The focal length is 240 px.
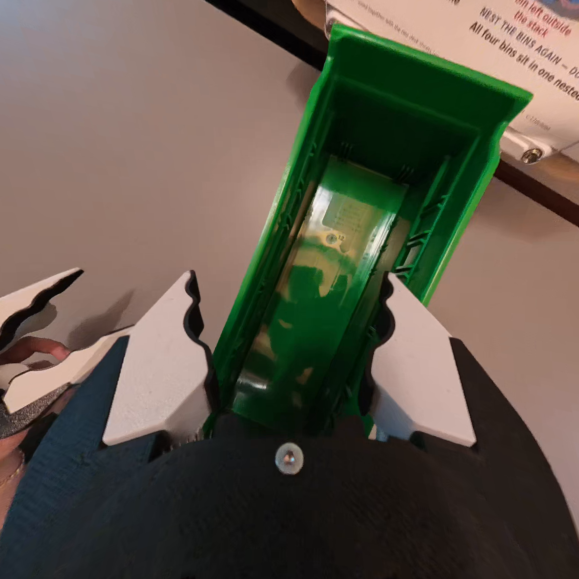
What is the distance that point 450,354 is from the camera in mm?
78

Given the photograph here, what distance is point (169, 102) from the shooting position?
1.034 ft

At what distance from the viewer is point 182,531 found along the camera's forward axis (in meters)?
0.04

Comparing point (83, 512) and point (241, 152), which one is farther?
point (241, 152)

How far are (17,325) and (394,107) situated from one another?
0.35m

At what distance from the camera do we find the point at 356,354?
0.18 meters

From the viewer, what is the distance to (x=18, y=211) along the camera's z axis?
0.34 m

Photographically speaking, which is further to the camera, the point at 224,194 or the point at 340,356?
the point at 224,194

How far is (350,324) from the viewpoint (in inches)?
8.79

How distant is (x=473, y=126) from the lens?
13.8cm

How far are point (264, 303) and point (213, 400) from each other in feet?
0.46

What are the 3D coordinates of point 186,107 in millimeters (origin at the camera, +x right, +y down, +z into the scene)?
(-134, -236, 314)

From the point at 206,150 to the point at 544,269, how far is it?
445mm

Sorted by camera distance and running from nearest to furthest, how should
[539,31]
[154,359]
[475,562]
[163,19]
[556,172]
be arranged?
1. [475,562]
2. [154,359]
3. [539,31]
4. [556,172]
5. [163,19]

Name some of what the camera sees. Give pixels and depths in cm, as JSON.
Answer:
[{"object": "wooden board", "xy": [309, 11], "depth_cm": 21.1}, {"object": "top bin", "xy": [329, 251], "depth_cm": 22.6}]

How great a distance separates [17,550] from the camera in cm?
4.1

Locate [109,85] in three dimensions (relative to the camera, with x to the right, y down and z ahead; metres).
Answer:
(-0.237, -0.268, 0.319)
